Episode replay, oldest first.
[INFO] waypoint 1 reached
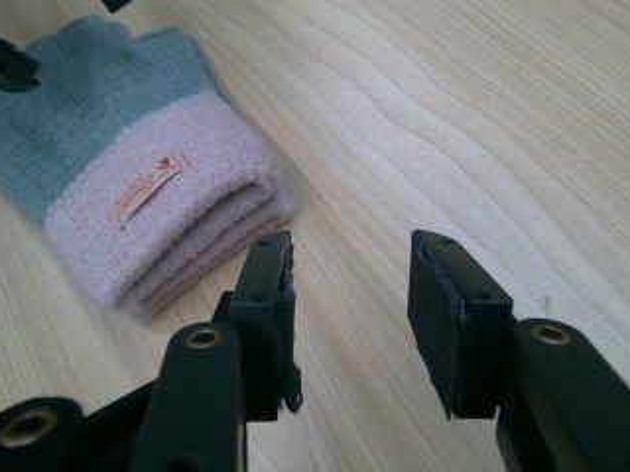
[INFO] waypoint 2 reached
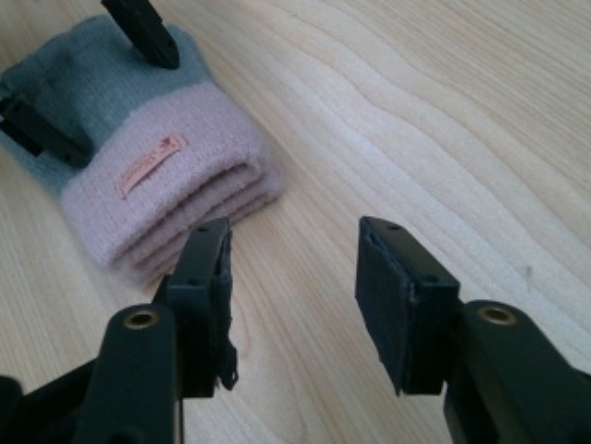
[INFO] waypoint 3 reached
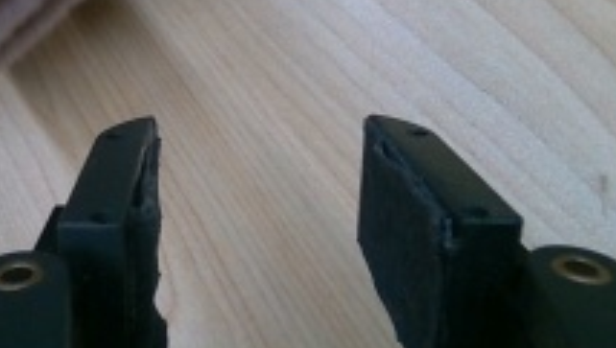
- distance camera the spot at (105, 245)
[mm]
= 69
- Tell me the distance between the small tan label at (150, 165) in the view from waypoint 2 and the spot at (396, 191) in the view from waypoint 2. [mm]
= 101
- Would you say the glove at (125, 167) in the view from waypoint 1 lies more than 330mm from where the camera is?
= no
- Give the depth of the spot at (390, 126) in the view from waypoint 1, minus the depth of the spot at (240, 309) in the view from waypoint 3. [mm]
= 29
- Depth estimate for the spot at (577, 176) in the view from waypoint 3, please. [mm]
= 162
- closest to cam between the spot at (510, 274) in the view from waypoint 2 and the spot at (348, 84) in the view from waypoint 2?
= spot at (510, 274) in the view from waypoint 2
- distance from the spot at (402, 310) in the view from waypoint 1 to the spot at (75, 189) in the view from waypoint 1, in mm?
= 131
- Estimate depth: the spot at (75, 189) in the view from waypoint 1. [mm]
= 163
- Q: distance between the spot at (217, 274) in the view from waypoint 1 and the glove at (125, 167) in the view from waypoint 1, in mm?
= 53
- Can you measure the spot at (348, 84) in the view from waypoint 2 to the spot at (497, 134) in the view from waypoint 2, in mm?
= 69
